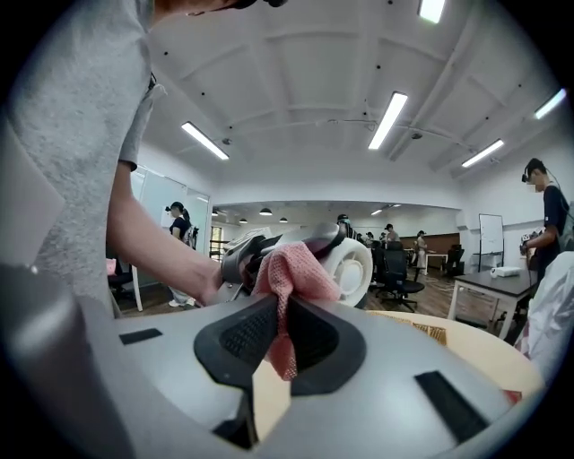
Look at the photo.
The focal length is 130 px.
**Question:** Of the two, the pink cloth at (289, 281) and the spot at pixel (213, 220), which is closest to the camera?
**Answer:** That would be the pink cloth at (289, 281).

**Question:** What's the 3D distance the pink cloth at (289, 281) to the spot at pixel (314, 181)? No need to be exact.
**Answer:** Estimated: 3.7 meters.

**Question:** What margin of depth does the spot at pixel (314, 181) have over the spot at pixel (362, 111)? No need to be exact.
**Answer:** The spot at pixel (314, 181) is 1.4 meters farther back.

